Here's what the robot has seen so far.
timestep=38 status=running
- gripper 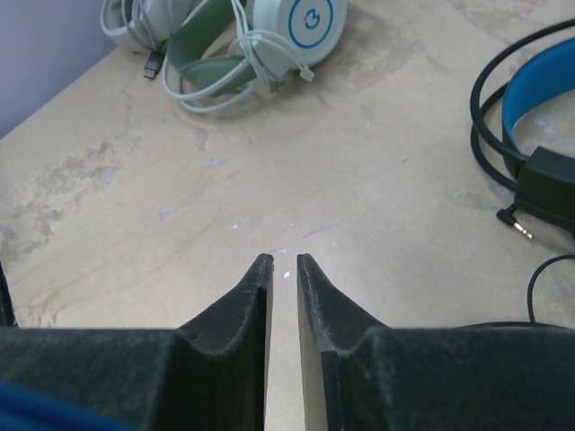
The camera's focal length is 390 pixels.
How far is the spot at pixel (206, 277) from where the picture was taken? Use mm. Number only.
334

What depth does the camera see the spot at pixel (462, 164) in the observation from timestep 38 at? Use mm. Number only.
308

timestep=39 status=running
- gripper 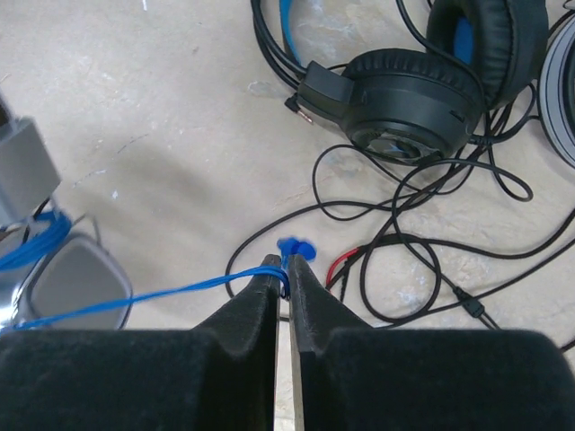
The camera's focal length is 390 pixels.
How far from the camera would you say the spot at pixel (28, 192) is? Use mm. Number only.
133

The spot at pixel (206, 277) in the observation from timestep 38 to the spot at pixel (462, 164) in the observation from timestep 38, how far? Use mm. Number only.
230

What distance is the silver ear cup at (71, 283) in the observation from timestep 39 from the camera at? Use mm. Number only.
160

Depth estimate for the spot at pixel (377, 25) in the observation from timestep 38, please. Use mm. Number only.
421

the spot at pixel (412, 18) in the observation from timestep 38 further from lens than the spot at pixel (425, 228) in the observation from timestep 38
yes

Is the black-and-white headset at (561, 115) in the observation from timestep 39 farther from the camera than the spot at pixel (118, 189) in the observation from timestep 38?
no

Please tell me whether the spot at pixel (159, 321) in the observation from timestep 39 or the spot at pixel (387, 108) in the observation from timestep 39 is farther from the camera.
spot at pixel (159, 321) in the observation from timestep 39

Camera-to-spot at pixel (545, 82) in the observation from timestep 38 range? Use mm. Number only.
293

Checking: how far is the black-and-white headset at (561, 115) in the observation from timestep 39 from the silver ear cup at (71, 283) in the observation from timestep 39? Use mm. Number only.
354

